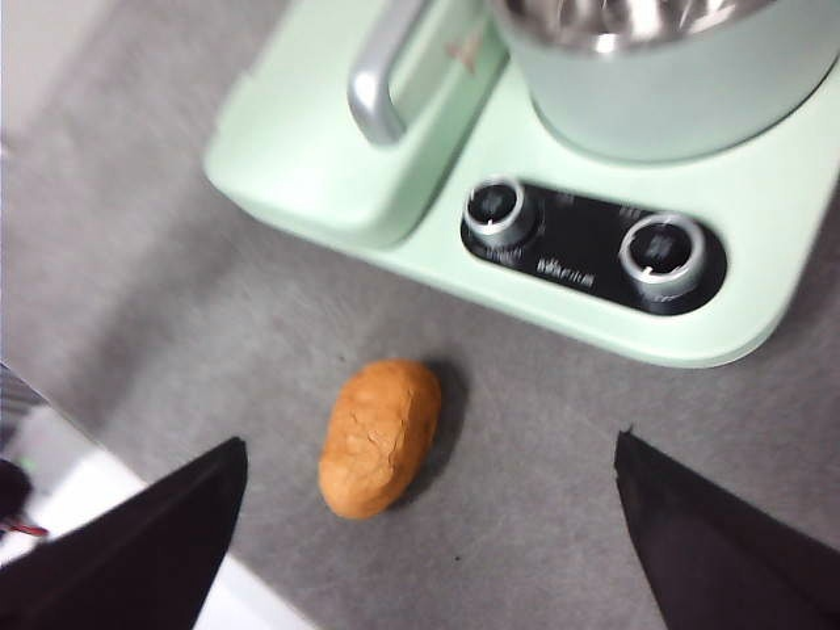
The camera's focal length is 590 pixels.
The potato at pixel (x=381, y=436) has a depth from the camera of 12.4 inches.
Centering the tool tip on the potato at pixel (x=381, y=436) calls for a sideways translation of 1.1 inches to the left.
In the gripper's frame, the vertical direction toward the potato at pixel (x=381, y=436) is down.
